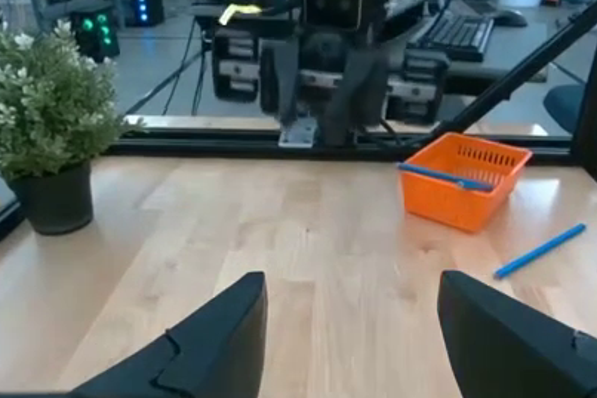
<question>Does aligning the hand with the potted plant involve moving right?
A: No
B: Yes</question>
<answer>A: No</answer>
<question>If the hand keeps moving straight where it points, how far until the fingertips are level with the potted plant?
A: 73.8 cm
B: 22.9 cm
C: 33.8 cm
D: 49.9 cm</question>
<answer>C: 33.8 cm</answer>
